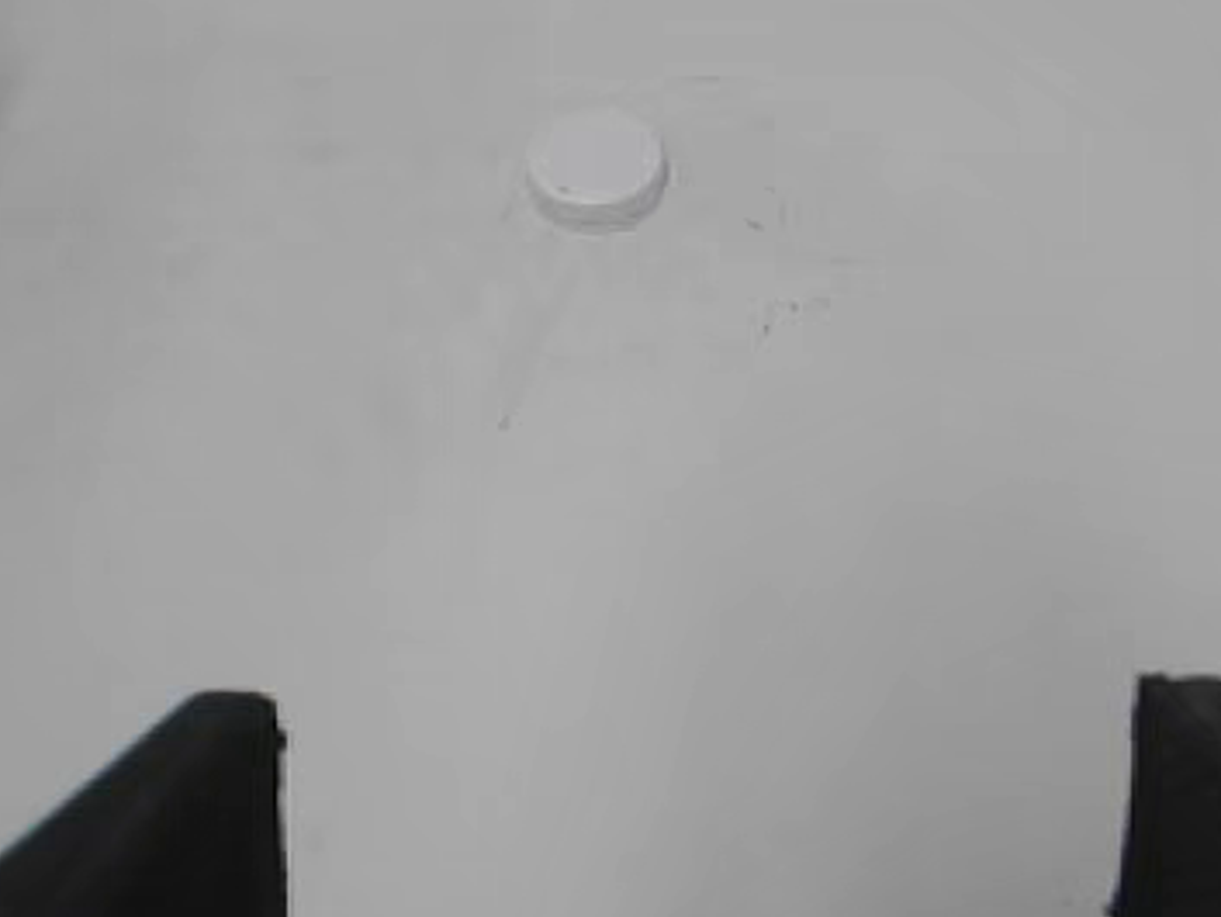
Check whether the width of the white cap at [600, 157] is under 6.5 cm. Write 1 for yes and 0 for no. 1
